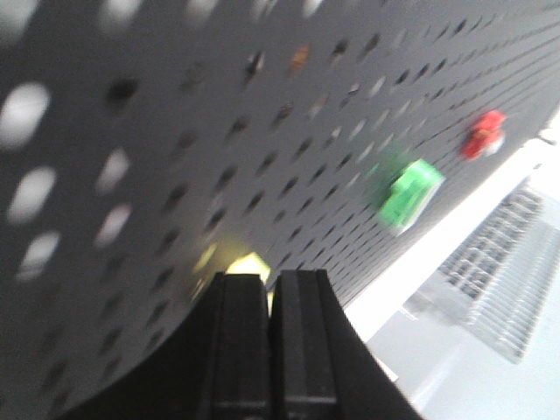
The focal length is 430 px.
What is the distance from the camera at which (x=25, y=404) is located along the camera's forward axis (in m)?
0.125

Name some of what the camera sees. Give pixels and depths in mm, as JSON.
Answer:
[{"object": "yellowish switch", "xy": [249, 262], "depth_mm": 169}]

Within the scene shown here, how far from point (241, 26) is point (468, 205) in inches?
21.19

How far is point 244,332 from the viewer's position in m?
0.086

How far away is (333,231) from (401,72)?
0.087 meters

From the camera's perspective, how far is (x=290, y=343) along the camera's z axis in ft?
0.267

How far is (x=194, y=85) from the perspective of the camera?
10.0 centimetres

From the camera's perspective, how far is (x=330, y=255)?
0.243 metres

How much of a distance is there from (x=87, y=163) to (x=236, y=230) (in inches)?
2.77

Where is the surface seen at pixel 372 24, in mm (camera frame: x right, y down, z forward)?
(32, -52, 137)

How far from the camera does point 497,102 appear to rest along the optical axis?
0.320 meters

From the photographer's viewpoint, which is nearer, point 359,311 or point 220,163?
point 220,163

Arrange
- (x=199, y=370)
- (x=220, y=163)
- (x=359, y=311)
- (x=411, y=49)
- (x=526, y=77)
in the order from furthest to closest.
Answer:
(x=359, y=311), (x=526, y=77), (x=411, y=49), (x=220, y=163), (x=199, y=370)

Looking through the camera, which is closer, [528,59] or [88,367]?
[88,367]

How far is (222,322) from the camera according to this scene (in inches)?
3.49

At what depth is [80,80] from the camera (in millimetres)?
80

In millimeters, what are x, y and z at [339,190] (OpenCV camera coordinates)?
(32, 0, 197)
